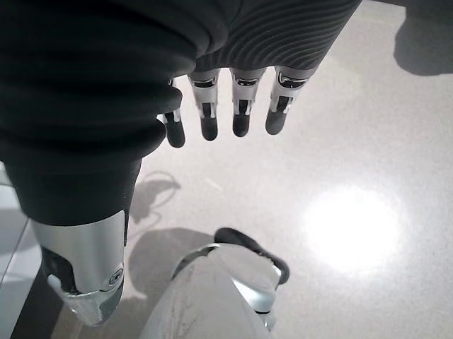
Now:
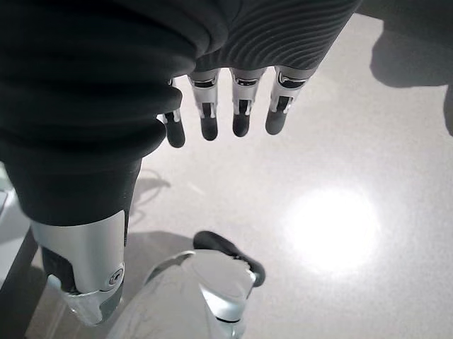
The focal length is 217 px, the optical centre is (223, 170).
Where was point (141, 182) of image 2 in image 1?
[161, 180]
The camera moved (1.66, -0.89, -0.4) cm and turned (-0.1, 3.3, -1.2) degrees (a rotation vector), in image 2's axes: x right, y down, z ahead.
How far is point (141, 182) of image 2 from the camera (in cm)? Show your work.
Same point in image 1: (161, 180)
Lens distortion: small
Corrected for the turn = (161, 180) rotated by (0.1, -3.3, 1.2) degrees = (147, 178)
Disparity in x = 147 - 141 = 6 px, too small to triangulate
Depth ~ 55.3 cm
